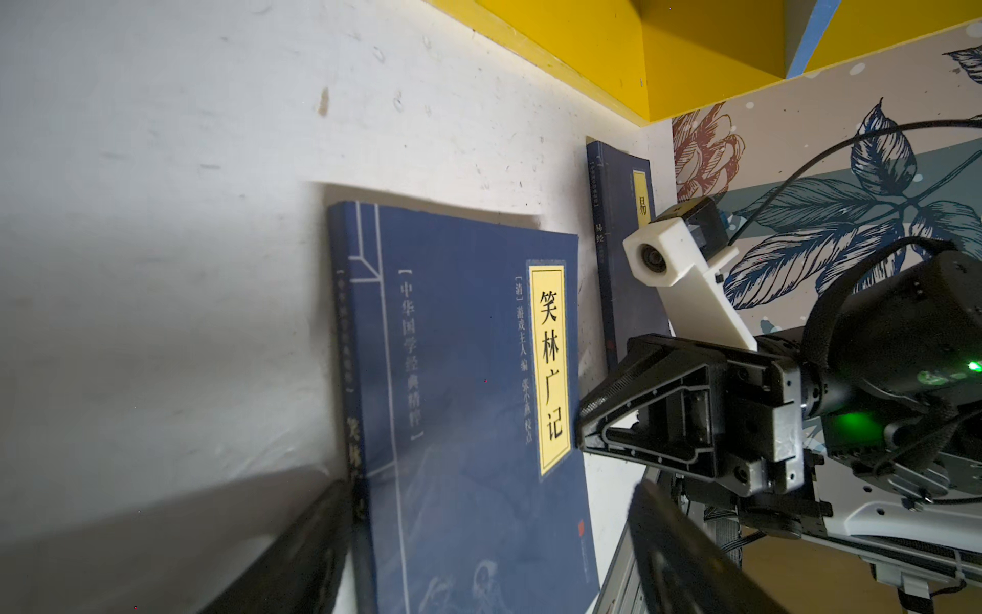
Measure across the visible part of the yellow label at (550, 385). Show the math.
Actual span: about 9.0 cm
Opposite edges: (546, 265), (554, 465)
Span in the image = sqrt((554 - 546)^2 + (465 - 265)^2) = 200 px
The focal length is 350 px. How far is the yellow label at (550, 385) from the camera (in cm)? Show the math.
Distance from the camera = focal length * actual span / span in the image = 350 * 9.0 / 200 = 15.8 cm
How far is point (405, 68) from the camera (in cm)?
11.9
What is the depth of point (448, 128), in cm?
13.6
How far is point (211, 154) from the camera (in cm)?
7.4
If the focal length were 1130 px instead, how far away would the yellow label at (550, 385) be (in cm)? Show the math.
Distance from the camera = focal length * actual span / span in the image = 1130 * 9.0 / 200 = 50.9 cm
